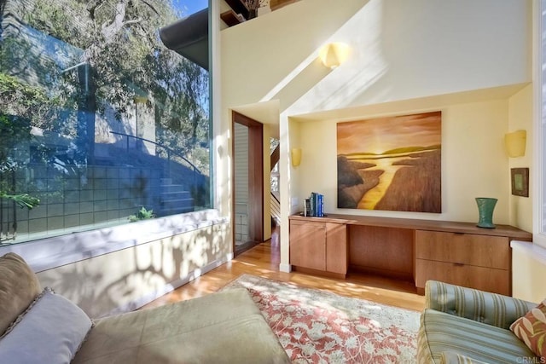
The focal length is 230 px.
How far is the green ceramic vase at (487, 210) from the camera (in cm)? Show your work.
Opposite edges: (486, 197), (486, 228)
Actual size ≈ 31.5 cm
Size in the image = 228 − 197 = 31 px
Distance = focal length × actual size ÷ size in the image = 230 × 31.5 ÷ 31 = 233.7 cm
